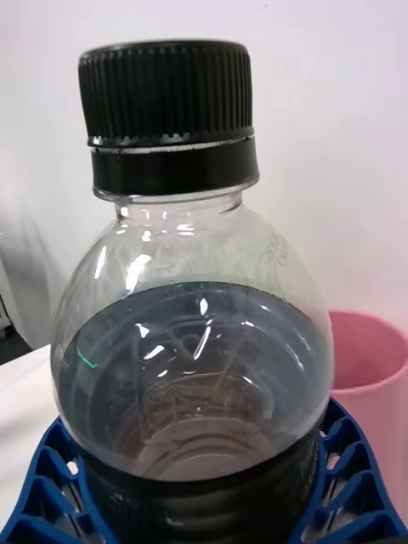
**How far from the camera would you say the spot at pixel (332, 131) is?**
about 37.1 centimeters

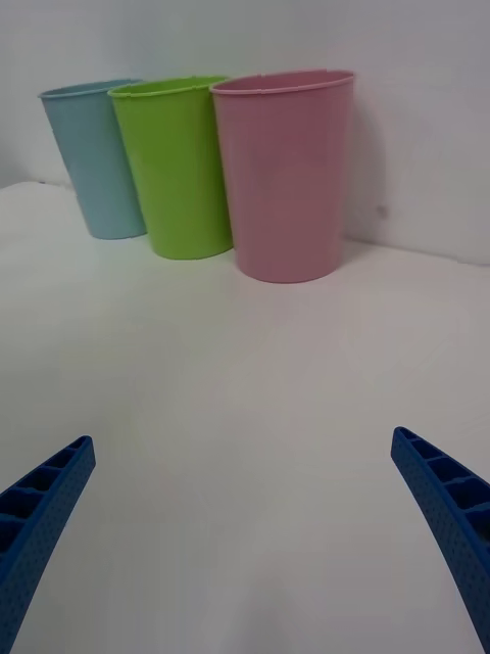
**How far from the camera would you say the spot at pixel (389, 412) is?**
about 33.8 centimeters

